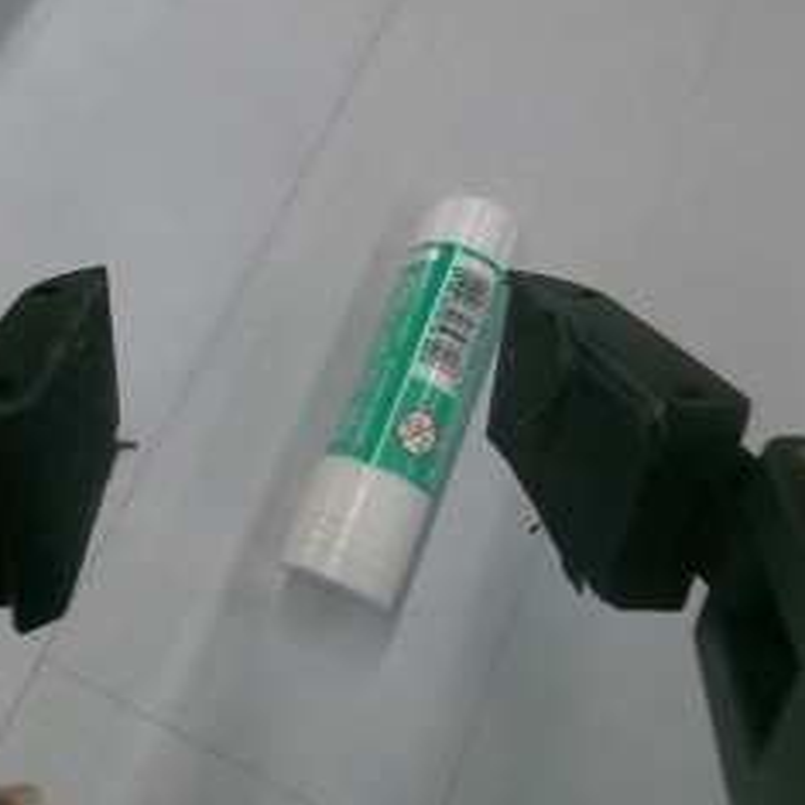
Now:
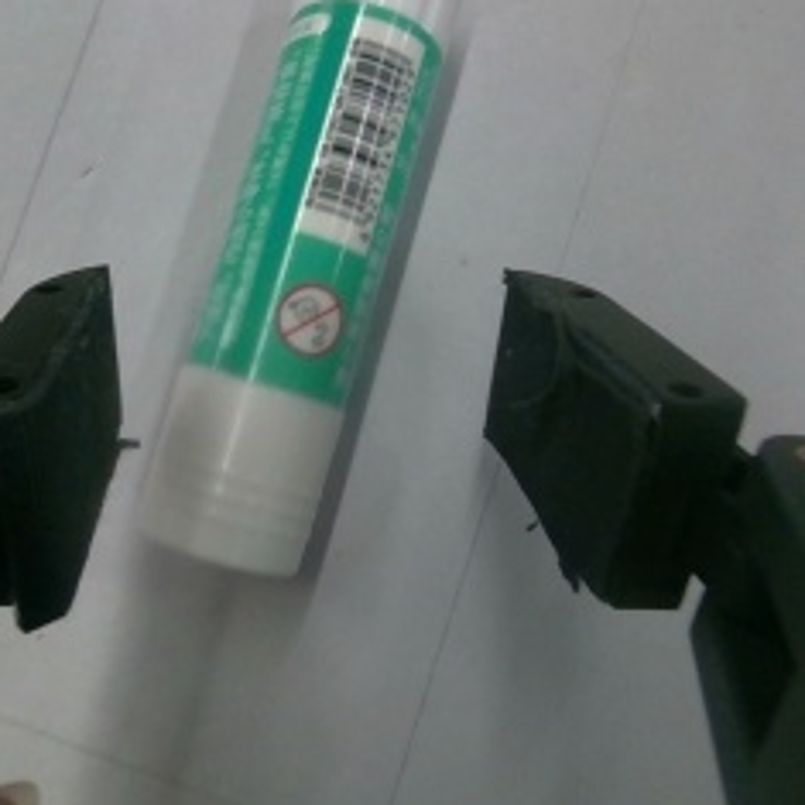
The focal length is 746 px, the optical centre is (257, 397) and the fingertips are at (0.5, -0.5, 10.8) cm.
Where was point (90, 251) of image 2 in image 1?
[252, 381]
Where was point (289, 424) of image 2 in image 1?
[396, 498]
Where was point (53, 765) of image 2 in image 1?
[177, 758]
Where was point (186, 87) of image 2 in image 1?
[329, 282]
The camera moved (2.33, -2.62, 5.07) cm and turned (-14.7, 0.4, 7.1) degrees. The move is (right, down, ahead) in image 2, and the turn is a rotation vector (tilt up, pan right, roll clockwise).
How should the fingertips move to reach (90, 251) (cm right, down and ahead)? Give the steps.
In image 1: (252, 381)
Lens distortion: small
With the camera's turn undone = (252, 381) rotated by (14.7, -0.4, -7.1) degrees = (232, 186)
Shift in x = 232 − 90 = 142 px
Pixels from centre = 232 − 257 = -25 px
Depth = (focal length × move right − pixels from centre × move ahead) ÷ shift = (746 × 2.33 − (-25) × 5.07) ÷ 142 = (1738.18 − (-126.75)) ÷ 142 = 1864.93 ÷ 142 = 13.1 cm
Right of the camera = (x − centre x) × depth ÷ focal length = (90 − 257) × 13.1 ÷ 746 = -2.9 cm
Down from the camera = (y − centre y) × depth ÷ focal length = (251 − 397) × 13.1 ÷ 746 = -2.6 cm
From the fingertips = (right, down, depth) − fingertips = (-2.9, -2.6, 13.1) − (0.5, -0.5, 10.8) = (-3.4, -2.1, 2.3) cm
Between the fingers? no
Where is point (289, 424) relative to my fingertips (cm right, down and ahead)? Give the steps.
In image 1: (396, 498)
Lens distortion: small
With the camera's turn undone = (396, 498) rotated by (14.7, -0.4, -7.1) degrees = (390, 288)
Shift in y = 288 − 424 = -136 px
Pixels from centre = 288 − 397 = -109 px
Depth = (focal length × move down − pixels from centre × move ahead) ÷ shift = (746 × (-2.62) − (-109) × 5.07) ÷ (-136) = (-1954.52 − (-552.63)) ÷ (-136) = -1401.89 ÷ (-136) = 10.3 cm
Right of the camera = (x − centre x) × depth ÷ focal length = (289 − 257) × 10.3 ÷ 746 = 0.4 cm
Down from the camera = (y − centre y) × depth ÷ focal length = (424 − 397) × 10.3 ÷ 746 = 0.4 cm
From the fingertips = (right, down, depth) − fingertips = (0.4, 0.4, 10.3) − (0.5, -0.5, 10.8) = (-0.1, 0.9, -0.5) cm
Between the fingers? yes
